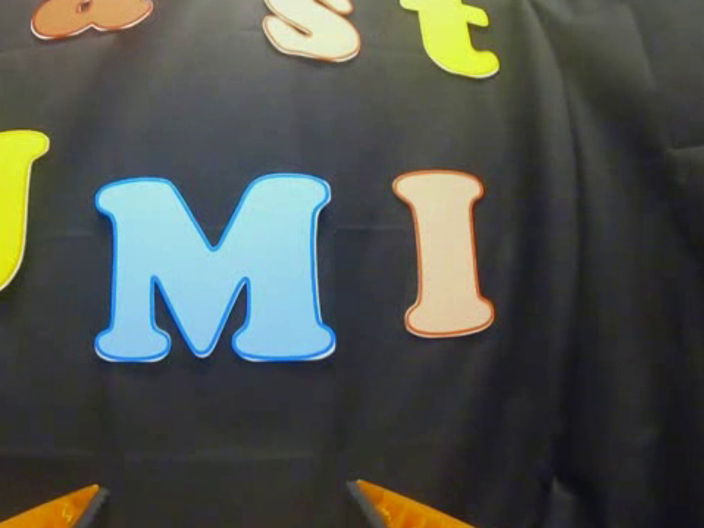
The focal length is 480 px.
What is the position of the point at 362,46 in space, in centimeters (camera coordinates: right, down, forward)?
(4.0, -43.1, 76.2)

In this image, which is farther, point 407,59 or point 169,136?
point 407,59

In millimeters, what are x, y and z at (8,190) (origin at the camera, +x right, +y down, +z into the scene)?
(-484, -135, 558)

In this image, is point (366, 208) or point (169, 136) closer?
point (169, 136)

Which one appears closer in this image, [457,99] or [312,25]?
[312,25]

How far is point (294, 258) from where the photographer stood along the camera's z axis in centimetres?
67.5

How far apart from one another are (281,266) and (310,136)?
0.235 meters

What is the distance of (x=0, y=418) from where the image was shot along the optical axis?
521mm

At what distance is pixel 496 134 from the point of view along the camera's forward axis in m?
0.824

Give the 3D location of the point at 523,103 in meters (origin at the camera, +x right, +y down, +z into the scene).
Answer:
(0.354, -0.357, 0.861)

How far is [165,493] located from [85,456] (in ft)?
0.437

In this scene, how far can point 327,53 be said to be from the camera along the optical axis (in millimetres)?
742

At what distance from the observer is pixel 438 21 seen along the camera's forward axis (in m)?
0.827

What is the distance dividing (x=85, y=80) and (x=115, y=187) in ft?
0.716

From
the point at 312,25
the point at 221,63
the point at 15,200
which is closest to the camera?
the point at 15,200

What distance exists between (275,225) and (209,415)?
32.1 centimetres

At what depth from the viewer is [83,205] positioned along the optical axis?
23.38 inches

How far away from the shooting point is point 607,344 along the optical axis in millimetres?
801

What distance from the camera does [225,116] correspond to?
2.205 feet

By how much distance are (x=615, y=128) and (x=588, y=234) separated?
24.7cm

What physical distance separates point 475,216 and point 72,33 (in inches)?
29.51

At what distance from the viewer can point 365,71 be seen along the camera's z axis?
29.75 inches

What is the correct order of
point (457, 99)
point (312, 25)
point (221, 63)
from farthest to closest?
point (457, 99) → point (312, 25) → point (221, 63)
